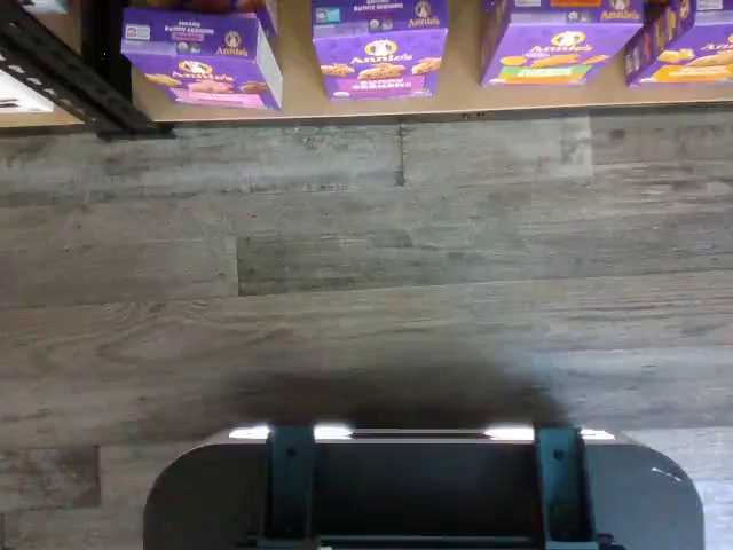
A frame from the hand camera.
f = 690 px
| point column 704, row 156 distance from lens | 97 cm |
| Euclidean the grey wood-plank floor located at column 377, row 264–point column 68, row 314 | 44 cm |
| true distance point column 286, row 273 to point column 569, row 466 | 50 cm |
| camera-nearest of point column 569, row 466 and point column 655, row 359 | point column 569, row 466 |
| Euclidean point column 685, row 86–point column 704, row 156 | 12 cm |
